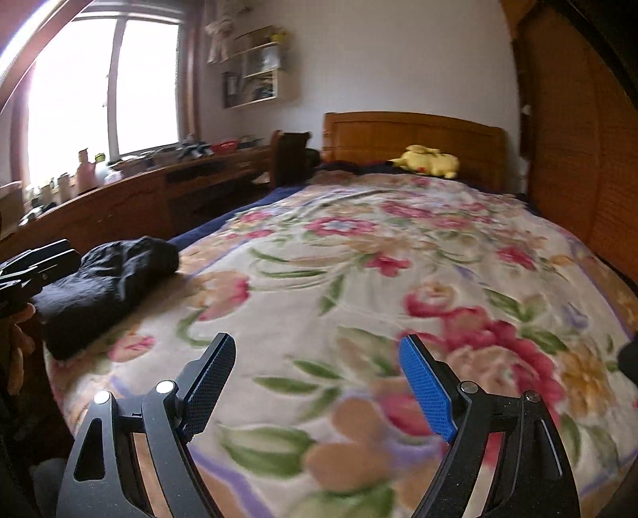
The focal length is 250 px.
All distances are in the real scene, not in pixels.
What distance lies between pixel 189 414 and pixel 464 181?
1.697 m

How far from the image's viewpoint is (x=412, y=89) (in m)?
1.364

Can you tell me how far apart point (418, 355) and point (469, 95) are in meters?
2.040

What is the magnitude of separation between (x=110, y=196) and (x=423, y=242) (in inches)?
47.76

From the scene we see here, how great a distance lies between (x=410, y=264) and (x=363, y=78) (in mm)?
1764

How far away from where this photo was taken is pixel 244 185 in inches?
66.09

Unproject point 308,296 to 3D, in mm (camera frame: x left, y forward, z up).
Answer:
(12, 402, -41)

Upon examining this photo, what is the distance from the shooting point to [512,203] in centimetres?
100.0

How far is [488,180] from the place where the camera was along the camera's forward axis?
4.444ft

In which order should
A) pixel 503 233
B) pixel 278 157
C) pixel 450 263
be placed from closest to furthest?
pixel 450 263
pixel 503 233
pixel 278 157

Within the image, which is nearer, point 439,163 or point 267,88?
point 439,163

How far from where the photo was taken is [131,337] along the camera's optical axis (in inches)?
11.62

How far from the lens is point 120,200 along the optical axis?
0.816 m

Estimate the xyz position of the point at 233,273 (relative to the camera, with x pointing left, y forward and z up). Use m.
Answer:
(0.165, 0.476, -0.005)

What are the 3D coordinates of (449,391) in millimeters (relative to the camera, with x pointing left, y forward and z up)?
(-45, 68, -41)

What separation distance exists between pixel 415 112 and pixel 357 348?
1844 millimetres

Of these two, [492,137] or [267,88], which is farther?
[267,88]

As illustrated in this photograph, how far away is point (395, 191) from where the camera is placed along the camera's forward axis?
1152 mm

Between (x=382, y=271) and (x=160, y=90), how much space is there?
1.968m

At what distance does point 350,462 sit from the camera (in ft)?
0.548

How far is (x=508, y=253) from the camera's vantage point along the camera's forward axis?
0.508 m

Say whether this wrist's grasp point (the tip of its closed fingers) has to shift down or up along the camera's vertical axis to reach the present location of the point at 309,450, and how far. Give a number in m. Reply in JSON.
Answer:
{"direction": "down", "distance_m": 0.126}

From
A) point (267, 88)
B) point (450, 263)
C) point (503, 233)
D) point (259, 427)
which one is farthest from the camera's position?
point (267, 88)

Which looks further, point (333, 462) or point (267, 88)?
point (267, 88)

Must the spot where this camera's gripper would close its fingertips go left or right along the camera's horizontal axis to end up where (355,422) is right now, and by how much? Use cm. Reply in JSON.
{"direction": "right", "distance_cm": 3.7}

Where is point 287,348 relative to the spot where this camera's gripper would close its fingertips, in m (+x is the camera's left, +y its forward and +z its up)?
(0.038, 0.174, -0.061)

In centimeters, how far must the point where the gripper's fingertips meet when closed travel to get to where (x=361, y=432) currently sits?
13.9
